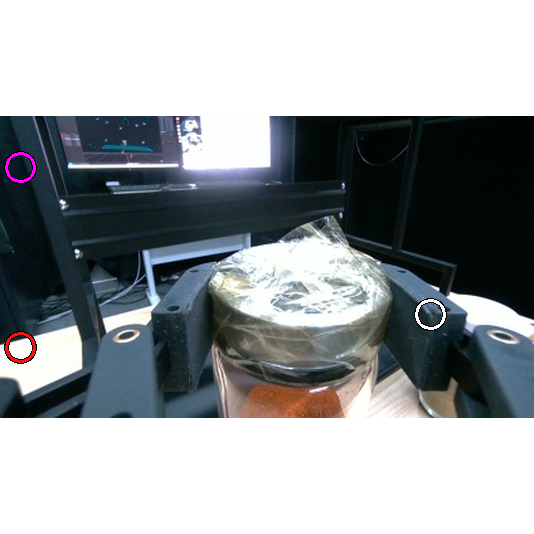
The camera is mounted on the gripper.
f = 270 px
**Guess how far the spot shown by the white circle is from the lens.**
I'd estimate 6.9 centimetres.

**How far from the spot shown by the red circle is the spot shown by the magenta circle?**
roughly 167.3 centimetres

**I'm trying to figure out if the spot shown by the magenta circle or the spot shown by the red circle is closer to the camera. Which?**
The spot shown by the red circle, it seems.

